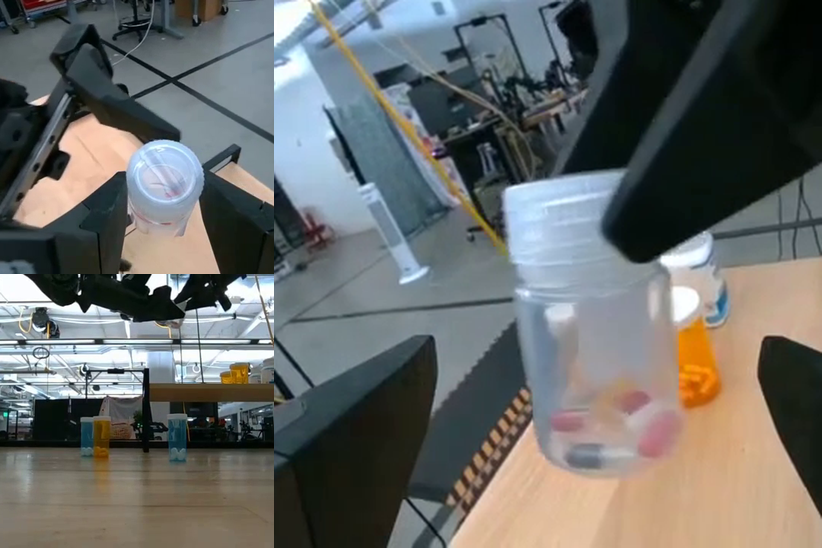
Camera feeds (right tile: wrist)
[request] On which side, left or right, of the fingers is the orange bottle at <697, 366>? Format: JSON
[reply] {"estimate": "right"}
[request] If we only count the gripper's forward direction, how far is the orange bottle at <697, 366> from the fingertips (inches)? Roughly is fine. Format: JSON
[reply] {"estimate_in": 7}
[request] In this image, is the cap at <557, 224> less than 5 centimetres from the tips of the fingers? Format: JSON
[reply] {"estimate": true}
